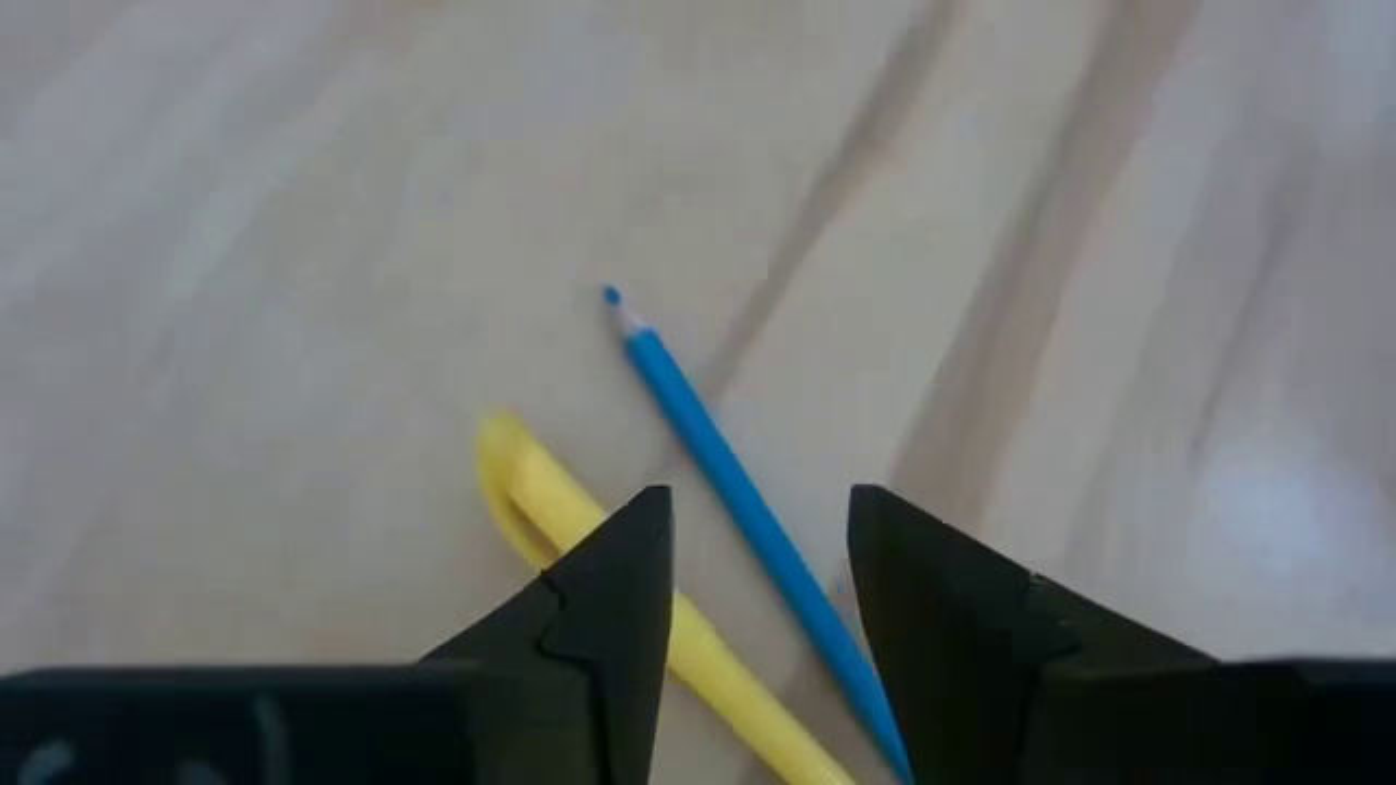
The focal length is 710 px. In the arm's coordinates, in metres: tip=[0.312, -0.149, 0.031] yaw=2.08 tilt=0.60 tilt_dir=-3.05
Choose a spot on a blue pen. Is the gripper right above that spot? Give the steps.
Blue pen: pixel (742, 513)
Where the gripper would land: (702, 526)
Gap right in the picture ≈ 0.008 m
Gap up in the picture ≈ 0.002 m
Picture right, in the arm's axes = (cos(yaw), sin(yaw)) = (cos(2.08), sin(2.08)) = (-0.487, 0.873)
Picture up, in the arm's axes = (-sin(yaw), cos(yaw)) = (-0.873, -0.487)
Move = gap right × picture right + gap up × picture up = 0.008 × (-0.487, 0.873) + 0.002 × (-0.873, -0.487) = (-0.006, 0.006) m
Target = tip + move = (0.312, -0.149) + (-0.006, 0.006) = (0.306, -0.143) m
Distance to move = √((-0.006)² + 0.006²) = 0.008 m
Lined up (within 0.02 m)? 0.008 < 0.02, so yes
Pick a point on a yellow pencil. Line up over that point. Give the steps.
Yellow pencil: pixel (731, 690)
Where the gripper would land: (702, 526)
Gap right in the picture ≈ 0.004 m
Gap up in the picture ≈ -0.031 m
Picture right, in the arm's axes = (cos(yaw), sin(yaw)) = (cos(2.08), sin(2.08)) = (-0.487, 0.873)
Picture up, in the arm's axes = (-sin(yaw), cos(yaw)) = (-0.873, -0.487)
Move = gap right × picture right + gap up × picture up = 0.004 × (-0.487, 0.873) + (-0.031) × (-0.873, -0.487) = (0.025, 0.019) m
Target = tip + move = (0.312, -0.149) + (0.025, 0.019) = (0.337, -0.130) m
Distance to move = √(0.025² + 0.019²) = 0.031 m
Lined up before the move (within 0.02 m)? 0.031 ≥ 0.02, so no
